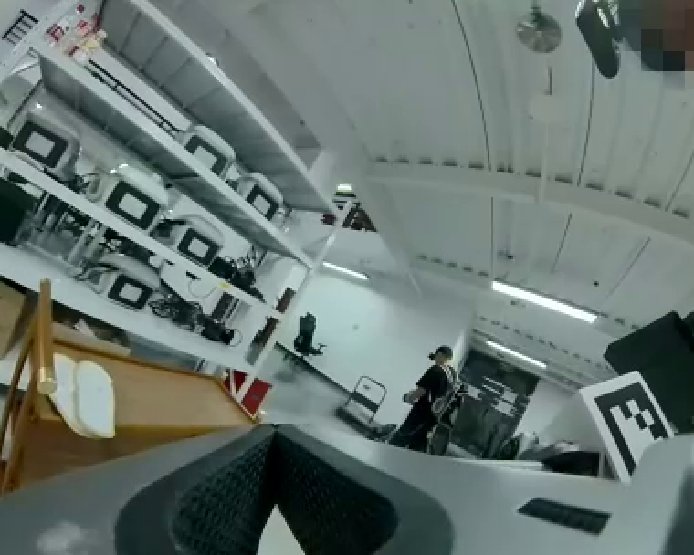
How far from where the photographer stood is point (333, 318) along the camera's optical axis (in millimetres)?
5844

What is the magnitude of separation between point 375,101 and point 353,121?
0.365m

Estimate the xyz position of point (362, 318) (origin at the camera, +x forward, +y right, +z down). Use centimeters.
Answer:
(565.2, 32.5, 82.5)

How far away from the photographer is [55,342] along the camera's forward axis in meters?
0.416

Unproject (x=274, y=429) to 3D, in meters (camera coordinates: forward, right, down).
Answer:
(0.096, -0.026, 0.060)

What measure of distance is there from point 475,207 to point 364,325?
11.052 feet

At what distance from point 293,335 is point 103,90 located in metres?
5.542

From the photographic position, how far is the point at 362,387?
4391mm

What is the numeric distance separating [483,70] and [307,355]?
201.47 inches

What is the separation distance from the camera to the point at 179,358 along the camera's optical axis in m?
1.842

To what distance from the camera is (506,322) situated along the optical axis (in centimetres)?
505.3

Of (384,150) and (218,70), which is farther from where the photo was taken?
(384,150)

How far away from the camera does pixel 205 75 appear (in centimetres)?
107.2

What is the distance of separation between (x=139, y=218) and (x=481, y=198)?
282.3 cm

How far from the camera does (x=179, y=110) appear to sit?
1.408 m

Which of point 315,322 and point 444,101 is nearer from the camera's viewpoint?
point 444,101

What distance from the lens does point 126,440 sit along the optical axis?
0.461 m

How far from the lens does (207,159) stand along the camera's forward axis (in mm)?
1242

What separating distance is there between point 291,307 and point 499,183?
75.73 inches

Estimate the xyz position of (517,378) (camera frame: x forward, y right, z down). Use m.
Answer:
(5.729, 3.826, 2.120)

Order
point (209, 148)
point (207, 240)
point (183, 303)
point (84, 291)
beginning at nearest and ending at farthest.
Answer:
point (84, 291) < point (209, 148) < point (207, 240) < point (183, 303)

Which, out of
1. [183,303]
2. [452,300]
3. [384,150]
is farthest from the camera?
[452,300]

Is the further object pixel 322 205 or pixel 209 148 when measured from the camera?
pixel 322 205
